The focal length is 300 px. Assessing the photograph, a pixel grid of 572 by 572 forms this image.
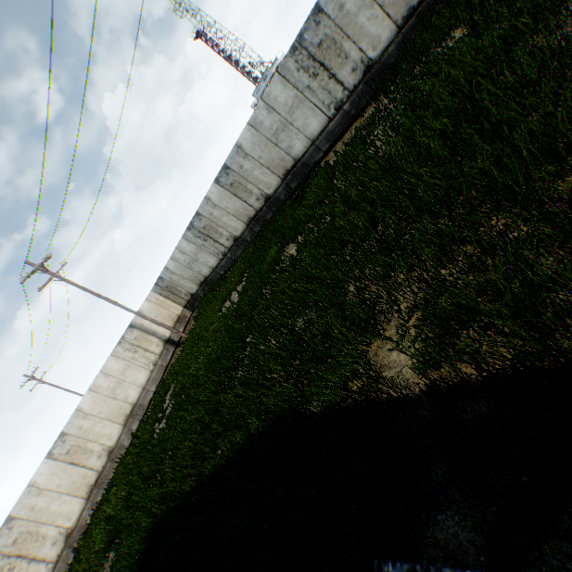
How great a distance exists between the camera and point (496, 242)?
3.88 meters

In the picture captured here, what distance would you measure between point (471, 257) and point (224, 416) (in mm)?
6864

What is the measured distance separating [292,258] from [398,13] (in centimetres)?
924

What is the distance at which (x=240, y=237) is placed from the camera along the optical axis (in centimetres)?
1829

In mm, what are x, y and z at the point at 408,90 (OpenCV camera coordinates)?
(3387, -5418, 8161)

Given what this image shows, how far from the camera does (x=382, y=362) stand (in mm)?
4567

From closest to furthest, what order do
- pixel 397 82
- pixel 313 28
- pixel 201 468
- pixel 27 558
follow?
pixel 201 468
pixel 397 82
pixel 313 28
pixel 27 558

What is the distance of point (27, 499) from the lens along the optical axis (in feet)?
47.5

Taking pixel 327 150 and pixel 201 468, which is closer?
pixel 201 468

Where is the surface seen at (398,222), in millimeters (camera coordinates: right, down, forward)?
(2093, -1195, 5538)

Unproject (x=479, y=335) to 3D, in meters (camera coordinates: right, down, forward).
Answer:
(2.24, 0.57, 3.45)

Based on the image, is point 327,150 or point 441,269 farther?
point 327,150

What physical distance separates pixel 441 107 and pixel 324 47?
24.4ft

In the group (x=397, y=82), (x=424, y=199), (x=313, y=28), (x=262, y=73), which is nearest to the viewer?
(x=424, y=199)

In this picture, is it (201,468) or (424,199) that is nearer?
(424,199)

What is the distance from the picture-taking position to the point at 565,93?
386 centimetres

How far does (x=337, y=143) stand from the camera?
13.5 m

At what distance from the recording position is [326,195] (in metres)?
10.3

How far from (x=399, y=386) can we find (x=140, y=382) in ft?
66.0

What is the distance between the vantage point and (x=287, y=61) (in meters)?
11.6

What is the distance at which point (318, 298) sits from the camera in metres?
6.43

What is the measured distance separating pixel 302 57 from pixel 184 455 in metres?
14.5

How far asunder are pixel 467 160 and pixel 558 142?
1.19 m
